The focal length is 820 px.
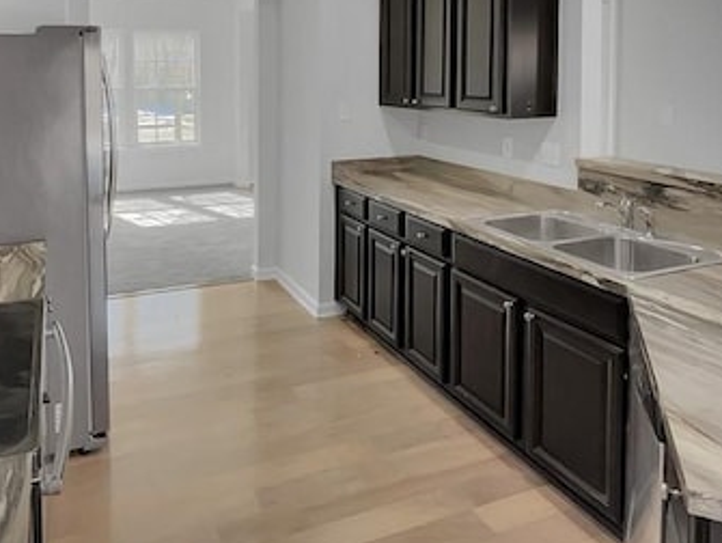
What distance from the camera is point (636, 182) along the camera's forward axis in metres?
3.34

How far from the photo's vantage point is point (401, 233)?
424 cm

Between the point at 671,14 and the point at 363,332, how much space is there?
2745 mm

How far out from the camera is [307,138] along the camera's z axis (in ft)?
17.6

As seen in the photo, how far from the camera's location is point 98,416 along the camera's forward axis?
354cm

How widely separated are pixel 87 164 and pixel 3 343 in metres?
1.44

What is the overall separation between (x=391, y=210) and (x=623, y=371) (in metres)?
2.00

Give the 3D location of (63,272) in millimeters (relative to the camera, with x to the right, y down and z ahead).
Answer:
(-1178, -1, 3366)

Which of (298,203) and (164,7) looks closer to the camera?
(298,203)

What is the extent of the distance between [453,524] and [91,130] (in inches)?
80.0

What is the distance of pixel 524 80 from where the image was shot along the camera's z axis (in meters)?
3.80

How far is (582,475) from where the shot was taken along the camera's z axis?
283cm

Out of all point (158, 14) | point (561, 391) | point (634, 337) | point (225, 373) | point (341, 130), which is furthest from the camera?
point (158, 14)

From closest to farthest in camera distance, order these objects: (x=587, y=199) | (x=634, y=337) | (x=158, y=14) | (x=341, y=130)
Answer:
(x=634, y=337)
(x=587, y=199)
(x=341, y=130)
(x=158, y=14)

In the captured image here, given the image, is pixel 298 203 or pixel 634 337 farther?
pixel 298 203

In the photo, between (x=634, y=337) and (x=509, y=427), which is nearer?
(x=634, y=337)

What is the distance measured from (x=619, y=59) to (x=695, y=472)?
4.84 m

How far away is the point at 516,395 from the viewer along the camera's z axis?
326cm

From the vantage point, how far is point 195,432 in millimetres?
3651

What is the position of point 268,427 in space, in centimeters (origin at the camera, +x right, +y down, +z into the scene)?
(-40, 68, 368)

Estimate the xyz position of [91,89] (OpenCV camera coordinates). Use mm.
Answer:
(-1058, -722, 3289)

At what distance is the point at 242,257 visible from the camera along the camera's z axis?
707 cm

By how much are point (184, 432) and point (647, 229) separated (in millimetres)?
2137
